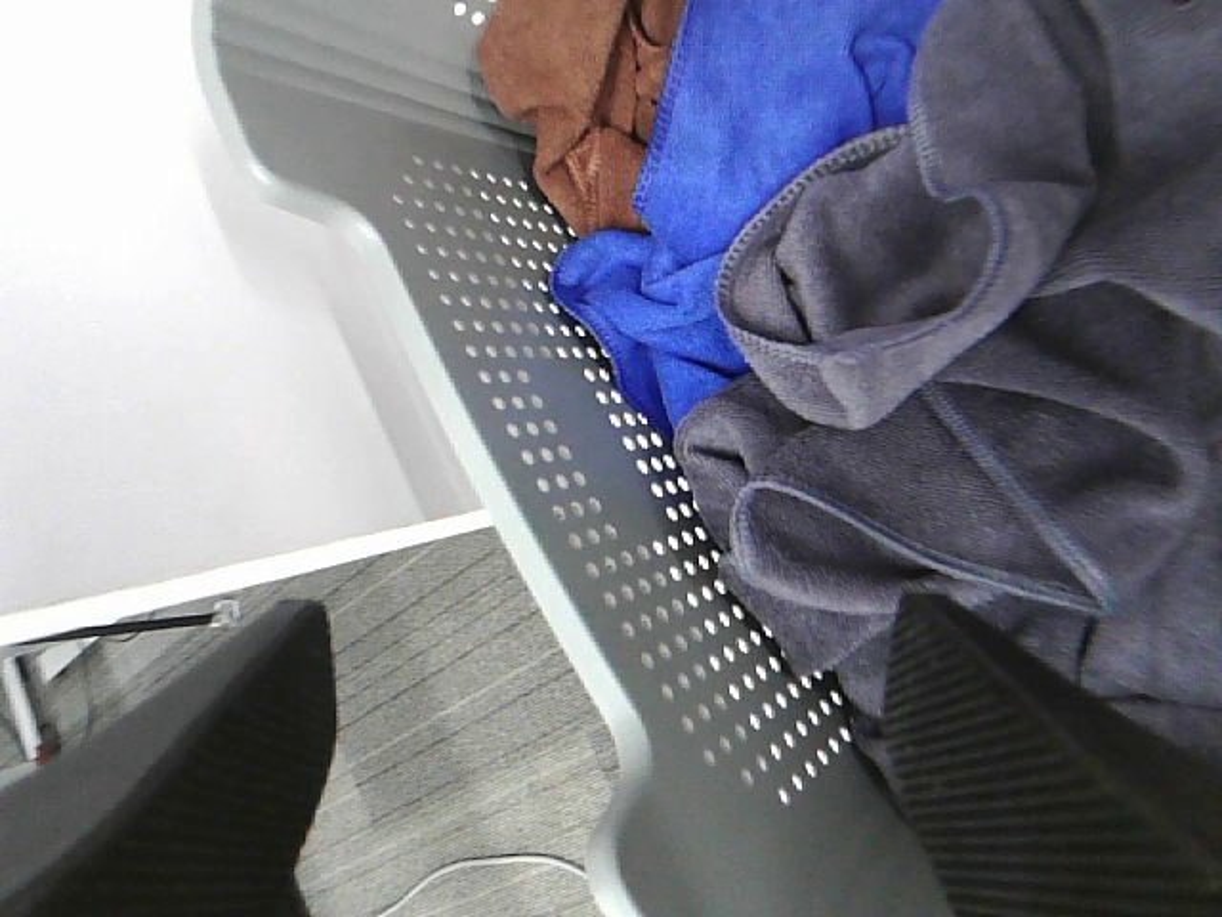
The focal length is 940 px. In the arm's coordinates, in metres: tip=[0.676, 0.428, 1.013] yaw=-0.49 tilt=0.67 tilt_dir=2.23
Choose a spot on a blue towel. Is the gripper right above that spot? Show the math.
Blue towel: at (745, 155)
Going straight down, the gripper lands at: (973, 478)
Gap right in the picture ≈ -0.091 m
Gap up in the picture ≈ 0.103 m
Picture right, in the arm's axes = (cos(yaw), sin(yaw)) = (cos(-0.49), sin(-0.49)) = (0.882, -0.471)
Picture up, in the arm's axes = (-sin(yaw), cos(yaw)) = (0.471, 0.882)
Move = gap right × picture right + gap up × picture up = -0.091 × (0.882, -0.471) + 0.103 × (0.471, 0.882) = (-0.032, 0.134) m
Goal = tip + move = (0.676, 0.428) + (-0.032, 0.134) = (0.644, 0.562) m
Length of the move = √((-0.032)² + 0.134²) = 0.138 m
Lined up (within 0.02 m)? 0.138 ≥ 0.02, so no
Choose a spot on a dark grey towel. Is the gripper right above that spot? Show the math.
Dark grey towel: at (993, 344)
Going straight down, the gripper lands at: (973, 478)
Gap right in the picture ≈ 0.002 m
Gap up in the picture ≈ 0.039 m
Picture right, in the arm's axes = (cos(yaw), sin(yaw)) = (cos(-0.49), sin(-0.49)) = (0.882, -0.471)
Picture up, in the arm's axes = (-sin(yaw), cos(yaw)) = (0.471, 0.882)
Move = gap right × picture right + gap up × picture up = 0.002 × (0.882, -0.471) + 0.039 × (0.471, 0.882) = (0.020, 0.033) m
Goal = tip + move = (0.676, 0.428) + (0.020, 0.033) = (0.696, 0.461) m
Length of the move = √(0.020² + 0.033²) = 0.039 m
Lined up (within 0.02 m)? 0.039 ≥ 0.02, so no
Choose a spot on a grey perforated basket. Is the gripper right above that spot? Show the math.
Grey perforated basket: at (575, 480)
Going straight down, the gripper lands at: (973, 478)
Gap right in the picture ≈ -0.114 m
Gap up in the picture ≈ -0.009 m
Picture right, in the arm's axes = (cos(yaw), sin(yaw)) = (cos(-0.49), sin(-0.49)) = (0.882, -0.471)
Picture up, in the arm's axes = (-sin(yaw), cos(yaw)) = (0.471, 0.882)
Move = gap right × picture right + gap up × picture up = -0.114 × (0.882, -0.471) + (-0.009) × (0.471, 0.882) = (-0.105, 0.046) m
Goal = tip + move = (0.676, 0.428) + (-0.105, 0.046) = (0.571, 0.474) m
Length of the move = √((-0.105)² + 0.046²) = 0.115 m
Lined up (within 0.02 m)? 0.115 ≥ 0.02, so no
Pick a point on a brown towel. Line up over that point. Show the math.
Brown towel: at (575, 98)
Going straight down, the gripper lands at: (973, 478)
Gap right in the picture ≈ -0.157 m
Gap up in the picture ≈ 0.127 m
Picture right, in the arm's axes = (cos(yaw), sin(yaw)) = (cos(-0.49), sin(-0.49)) = (0.882, -0.471)
Picture up, in the arm's axes = (-sin(yaw), cos(yaw)) = (0.471, 0.882)
Move = gap right × picture right + gap up × picture up = -0.157 × (0.882, -0.471) + 0.127 × (0.471, 0.882) = (-0.079, 0.186) m
Goal = tip + move = (0.676, 0.428) + (-0.079, 0.186) = (0.597, 0.614) m
Length of the move = √((-0.079)² + 0.186²) = 0.202 m
Already lined up (within 0.02 m)? 0.202 ≥ 0.02, so no
